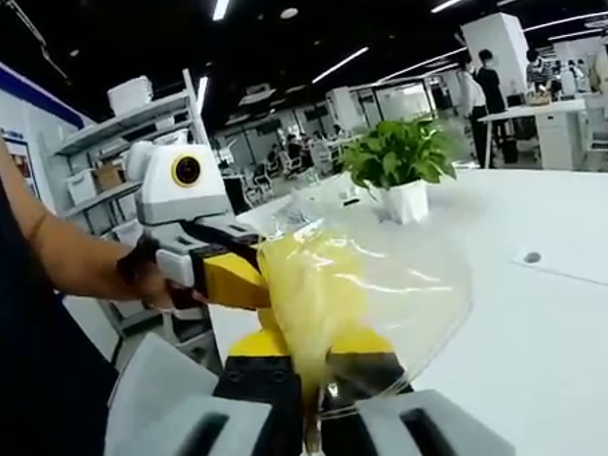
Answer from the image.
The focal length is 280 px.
nearest to cam (the spot at [431, 101]|the spot at [495, 137]): the spot at [495, 137]
nearest pick (the spot at [133, 81], the spot at [459, 36]): the spot at [133, 81]
depth to the spot at [129, 94]: 2.0 meters
range the spot at [133, 81] to the spot at [495, 137]: 4.4 meters
depth at the spot at [295, 144]: 5.2 meters
